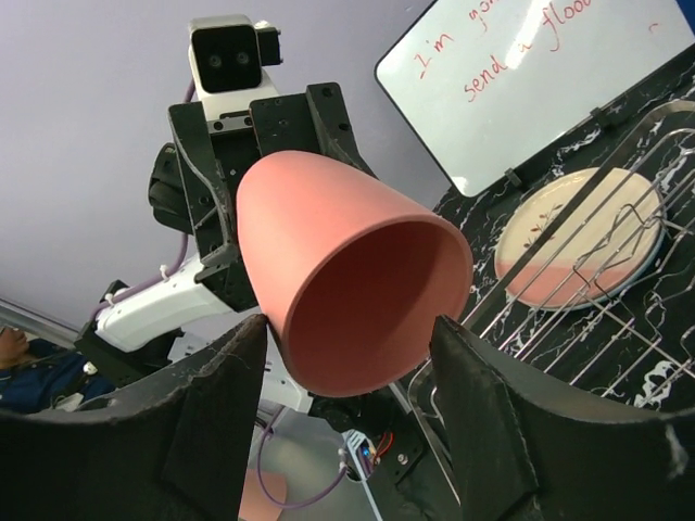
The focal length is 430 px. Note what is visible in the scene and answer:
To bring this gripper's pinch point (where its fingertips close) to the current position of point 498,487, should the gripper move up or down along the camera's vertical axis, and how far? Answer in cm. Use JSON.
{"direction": "down", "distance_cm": 2.2}

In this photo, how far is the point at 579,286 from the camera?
1.608 ft

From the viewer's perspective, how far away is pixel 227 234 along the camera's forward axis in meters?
0.204

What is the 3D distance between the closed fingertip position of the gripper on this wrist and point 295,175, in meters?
0.066

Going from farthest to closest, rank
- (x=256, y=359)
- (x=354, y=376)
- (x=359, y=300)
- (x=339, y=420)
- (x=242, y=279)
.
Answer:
(x=339, y=420), (x=242, y=279), (x=359, y=300), (x=354, y=376), (x=256, y=359)

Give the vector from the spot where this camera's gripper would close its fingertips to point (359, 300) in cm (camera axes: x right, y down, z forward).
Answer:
(0.5, -0.4, 4.0)

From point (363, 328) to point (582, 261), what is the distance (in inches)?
16.48

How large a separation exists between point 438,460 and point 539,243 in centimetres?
27.7

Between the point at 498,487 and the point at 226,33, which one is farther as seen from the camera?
the point at 226,33

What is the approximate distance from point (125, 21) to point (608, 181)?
728mm

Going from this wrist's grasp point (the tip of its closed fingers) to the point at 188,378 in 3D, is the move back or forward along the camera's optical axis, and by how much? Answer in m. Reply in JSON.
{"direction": "back", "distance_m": 0.062}

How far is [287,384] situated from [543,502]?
0.524 m

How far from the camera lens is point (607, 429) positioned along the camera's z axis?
0.045 metres

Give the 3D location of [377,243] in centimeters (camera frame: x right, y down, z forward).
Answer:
(1.1, -0.9, 18.8)

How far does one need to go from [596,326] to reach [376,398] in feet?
1.001

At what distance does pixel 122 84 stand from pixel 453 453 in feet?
2.472

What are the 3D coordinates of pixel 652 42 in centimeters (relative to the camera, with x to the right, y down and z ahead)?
(40.1, -29.7, 56.1)

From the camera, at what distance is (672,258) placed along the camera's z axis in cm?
44.5

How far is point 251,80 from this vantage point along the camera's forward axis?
0.291 metres

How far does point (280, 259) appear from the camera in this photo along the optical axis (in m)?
0.142

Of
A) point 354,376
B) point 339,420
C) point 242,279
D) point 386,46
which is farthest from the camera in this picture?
point 386,46

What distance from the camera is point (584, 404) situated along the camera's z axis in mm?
69

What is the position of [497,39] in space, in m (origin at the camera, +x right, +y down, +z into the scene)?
(0.223, -0.344, 0.643)

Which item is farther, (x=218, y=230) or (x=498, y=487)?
(x=218, y=230)

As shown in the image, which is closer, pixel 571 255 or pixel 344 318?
pixel 344 318

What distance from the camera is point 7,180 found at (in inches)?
26.07

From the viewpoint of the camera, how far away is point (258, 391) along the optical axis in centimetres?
13.2
